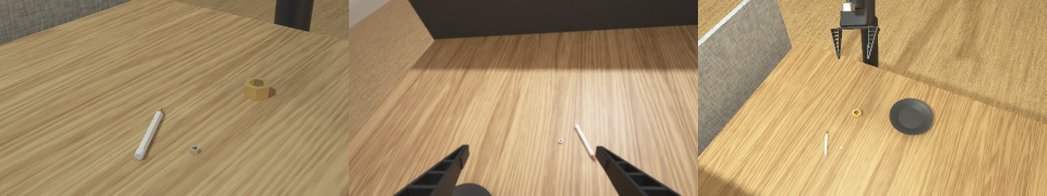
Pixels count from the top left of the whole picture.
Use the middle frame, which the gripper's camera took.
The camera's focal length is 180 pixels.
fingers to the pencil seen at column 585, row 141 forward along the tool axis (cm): 28
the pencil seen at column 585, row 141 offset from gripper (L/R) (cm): right by 15
